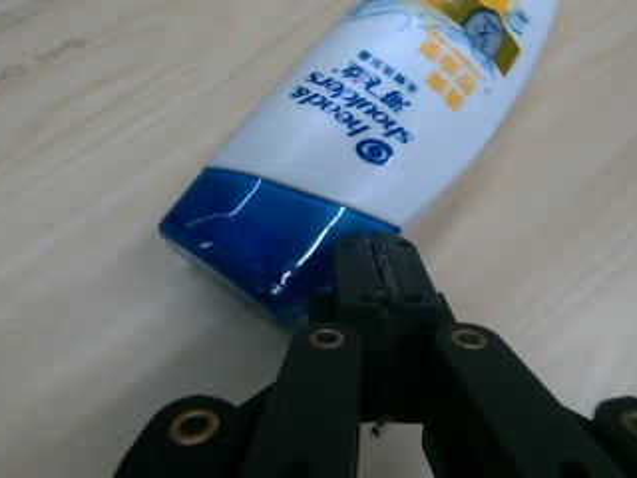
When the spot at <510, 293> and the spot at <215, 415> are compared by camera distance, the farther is the spot at <510, 293>.
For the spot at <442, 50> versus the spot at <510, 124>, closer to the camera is the spot at <442, 50>.
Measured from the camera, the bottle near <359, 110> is 12cm away.
